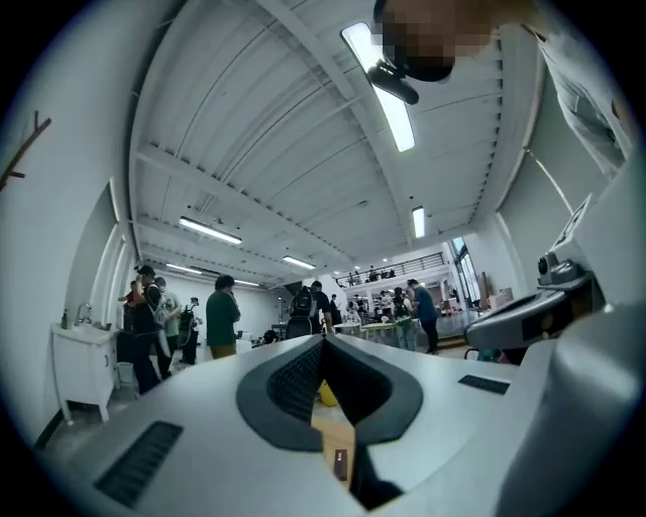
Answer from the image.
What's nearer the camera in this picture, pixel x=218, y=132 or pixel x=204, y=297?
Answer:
pixel x=218, y=132
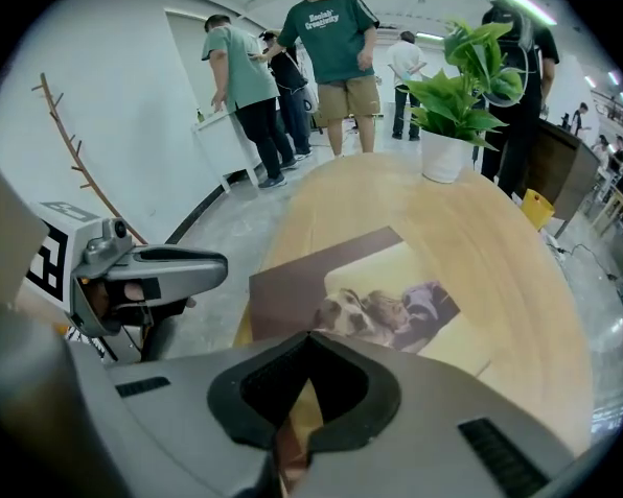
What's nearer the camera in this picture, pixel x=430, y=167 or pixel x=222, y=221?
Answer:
pixel x=430, y=167
